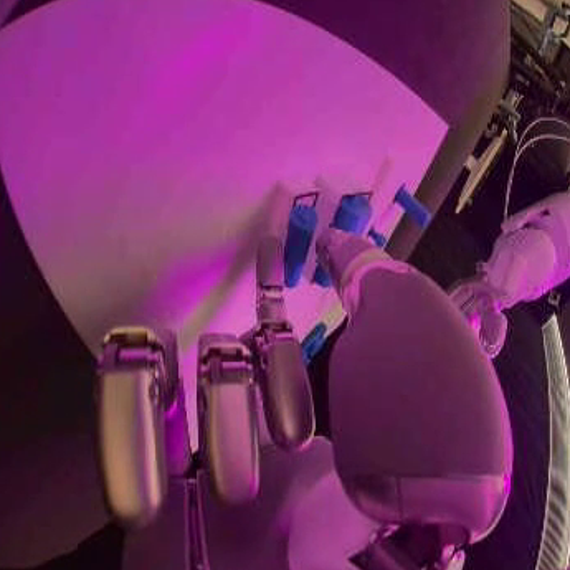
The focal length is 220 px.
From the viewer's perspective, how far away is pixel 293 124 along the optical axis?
97mm

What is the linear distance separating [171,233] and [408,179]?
0.851ft

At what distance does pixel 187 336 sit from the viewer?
0.133 m

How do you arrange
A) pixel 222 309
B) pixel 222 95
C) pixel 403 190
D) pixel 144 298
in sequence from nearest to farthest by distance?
1. pixel 222 95
2. pixel 144 298
3. pixel 222 309
4. pixel 403 190

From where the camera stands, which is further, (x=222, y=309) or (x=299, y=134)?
(x=222, y=309)

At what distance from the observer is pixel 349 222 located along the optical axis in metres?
0.134

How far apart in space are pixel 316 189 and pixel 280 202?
0.022 m

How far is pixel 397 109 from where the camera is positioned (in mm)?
137

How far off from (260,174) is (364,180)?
0.105 metres

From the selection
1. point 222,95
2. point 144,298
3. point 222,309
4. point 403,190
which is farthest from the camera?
point 403,190

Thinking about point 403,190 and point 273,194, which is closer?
point 273,194

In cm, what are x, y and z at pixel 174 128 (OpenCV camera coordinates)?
(-3.9, -4.3, 6.5)

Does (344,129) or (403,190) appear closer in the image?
(344,129)

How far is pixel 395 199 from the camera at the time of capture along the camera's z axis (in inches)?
8.70

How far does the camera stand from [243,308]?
0.161m

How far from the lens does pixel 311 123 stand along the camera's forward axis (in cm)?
10.3

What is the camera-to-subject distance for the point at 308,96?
0.091 m

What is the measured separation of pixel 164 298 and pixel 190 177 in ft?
0.167

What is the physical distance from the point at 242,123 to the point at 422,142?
8.65 inches

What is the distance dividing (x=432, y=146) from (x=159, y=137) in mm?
294

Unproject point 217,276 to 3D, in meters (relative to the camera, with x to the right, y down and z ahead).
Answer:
(-0.039, -0.004, 0.124)

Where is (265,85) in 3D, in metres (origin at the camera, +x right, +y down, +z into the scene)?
(-0.009, -0.064, 0.076)

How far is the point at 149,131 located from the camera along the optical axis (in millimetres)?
60
